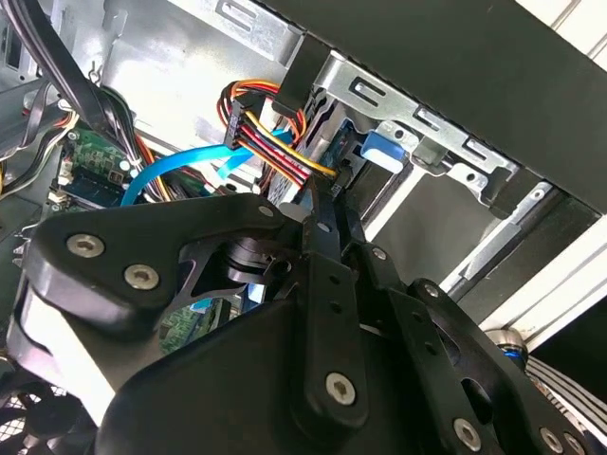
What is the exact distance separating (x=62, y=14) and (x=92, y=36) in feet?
0.055

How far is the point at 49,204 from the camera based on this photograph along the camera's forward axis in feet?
1.060

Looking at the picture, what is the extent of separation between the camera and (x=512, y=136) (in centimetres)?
12.6

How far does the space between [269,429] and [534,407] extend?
65 millimetres

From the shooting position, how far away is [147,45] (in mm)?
269

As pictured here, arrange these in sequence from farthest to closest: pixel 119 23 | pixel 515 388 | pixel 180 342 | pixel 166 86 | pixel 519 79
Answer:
pixel 180 342, pixel 166 86, pixel 119 23, pixel 519 79, pixel 515 388

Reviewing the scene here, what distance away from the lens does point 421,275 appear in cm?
22.4

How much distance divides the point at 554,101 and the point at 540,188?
0.118ft

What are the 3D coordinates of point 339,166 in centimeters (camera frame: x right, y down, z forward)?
(1.5, -2.5, 15.6)

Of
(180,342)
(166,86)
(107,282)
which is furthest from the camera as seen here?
(180,342)

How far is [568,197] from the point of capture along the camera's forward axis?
138 millimetres

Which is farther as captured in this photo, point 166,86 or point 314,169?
point 166,86

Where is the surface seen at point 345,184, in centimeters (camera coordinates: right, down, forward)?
(1.9, -1.7, 15.9)

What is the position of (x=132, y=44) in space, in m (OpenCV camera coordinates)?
(-0.122, -0.131, 0.269)

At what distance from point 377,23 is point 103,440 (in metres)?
0.115

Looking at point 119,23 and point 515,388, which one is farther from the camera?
point 119,23

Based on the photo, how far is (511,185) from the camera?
0.142 metres

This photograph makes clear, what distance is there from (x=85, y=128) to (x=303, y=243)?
25.8 centimetres

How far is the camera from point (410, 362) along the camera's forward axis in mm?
80

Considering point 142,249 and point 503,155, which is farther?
point 503,155

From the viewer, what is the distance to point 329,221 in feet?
0.405

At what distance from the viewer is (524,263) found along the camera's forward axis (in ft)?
0.506
